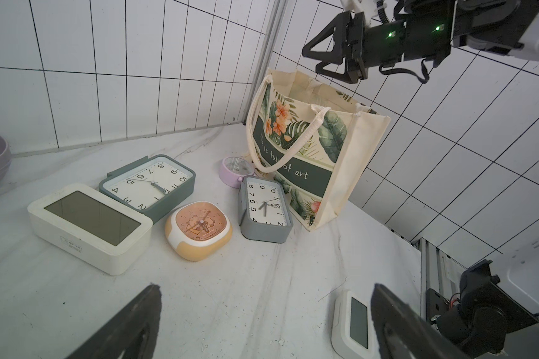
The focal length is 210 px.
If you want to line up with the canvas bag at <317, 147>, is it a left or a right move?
Right.
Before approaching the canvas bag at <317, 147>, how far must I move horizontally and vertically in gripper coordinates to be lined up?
4.5 inches right and 2.4 inches down.
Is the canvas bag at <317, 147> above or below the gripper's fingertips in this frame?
Above.
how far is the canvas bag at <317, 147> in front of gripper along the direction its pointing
Roughly 13.3 inches.
